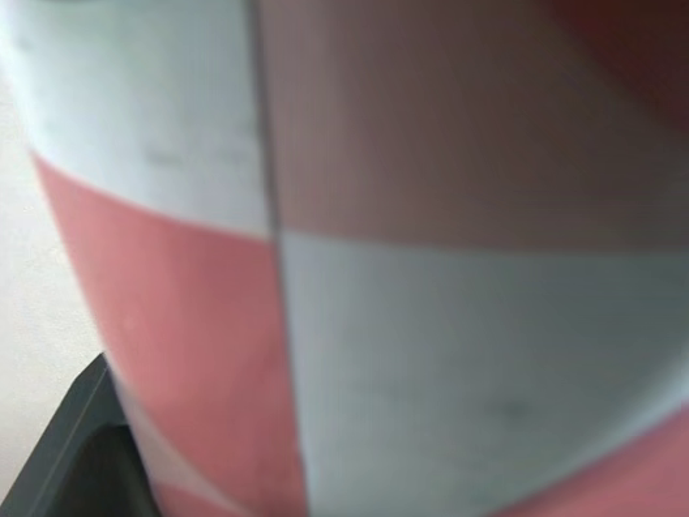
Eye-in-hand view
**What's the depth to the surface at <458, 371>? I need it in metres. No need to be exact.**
I'd say 0.05 m.

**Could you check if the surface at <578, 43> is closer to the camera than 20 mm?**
No

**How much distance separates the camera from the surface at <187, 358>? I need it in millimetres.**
Around 61 mm.

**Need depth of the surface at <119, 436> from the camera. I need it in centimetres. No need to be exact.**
Around 7 cm.

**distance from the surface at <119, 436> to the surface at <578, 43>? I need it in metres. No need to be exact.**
approx 0.07 m

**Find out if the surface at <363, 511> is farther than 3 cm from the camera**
Yes

